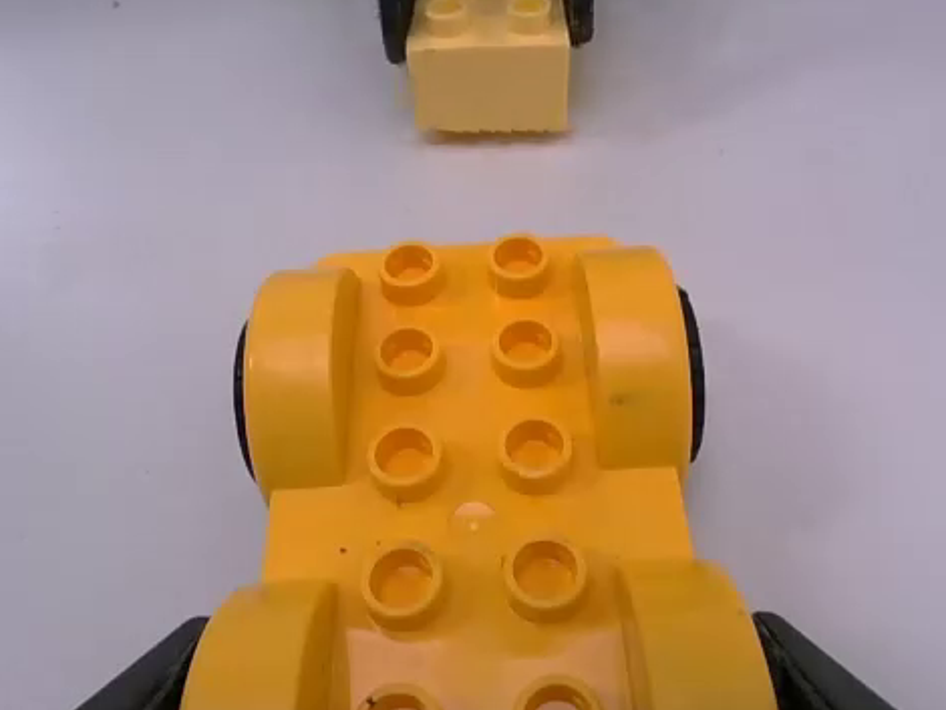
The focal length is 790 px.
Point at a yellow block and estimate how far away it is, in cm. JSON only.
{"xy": [490, 35], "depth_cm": 16.3}
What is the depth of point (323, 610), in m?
0.08
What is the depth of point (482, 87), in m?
0.17
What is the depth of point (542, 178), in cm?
16.8
